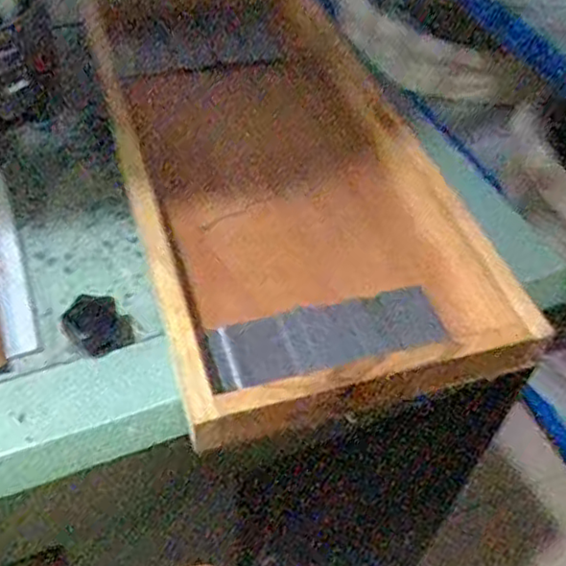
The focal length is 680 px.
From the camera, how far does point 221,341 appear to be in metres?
0.369

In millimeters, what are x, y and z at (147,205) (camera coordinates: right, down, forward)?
(-82, -47, 409)

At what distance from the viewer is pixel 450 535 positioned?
17.86 inches

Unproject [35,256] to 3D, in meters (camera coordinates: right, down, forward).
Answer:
(-0.149, -0.016, 0.410)

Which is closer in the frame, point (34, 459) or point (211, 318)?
point (34, 459)

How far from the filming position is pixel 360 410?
0.355 m

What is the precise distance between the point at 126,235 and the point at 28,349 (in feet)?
0.324

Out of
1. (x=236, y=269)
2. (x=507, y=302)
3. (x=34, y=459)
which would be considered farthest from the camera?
(x=236, y=269)

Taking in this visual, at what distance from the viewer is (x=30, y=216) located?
427mm

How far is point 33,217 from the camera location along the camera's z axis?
1.403ft

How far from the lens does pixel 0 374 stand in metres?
0.354

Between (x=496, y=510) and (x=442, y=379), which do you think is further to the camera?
(x=496, y=510)

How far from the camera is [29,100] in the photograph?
472mm

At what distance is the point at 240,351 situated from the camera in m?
0.366

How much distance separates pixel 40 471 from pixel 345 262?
222mm

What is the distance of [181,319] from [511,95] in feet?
0.666

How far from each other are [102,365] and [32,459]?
60 millimetres

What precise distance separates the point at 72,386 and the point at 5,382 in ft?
0.112

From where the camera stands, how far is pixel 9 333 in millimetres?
368

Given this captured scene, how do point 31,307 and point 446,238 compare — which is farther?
point 446,238

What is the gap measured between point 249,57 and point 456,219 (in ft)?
0.759

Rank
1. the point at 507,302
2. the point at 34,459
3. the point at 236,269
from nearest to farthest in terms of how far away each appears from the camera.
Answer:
1. the point at 34,459
2. the point at 507,302
3. the point at 236,269

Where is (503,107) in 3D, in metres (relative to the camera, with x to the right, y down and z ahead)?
(0.117, -0.093, 0.361)
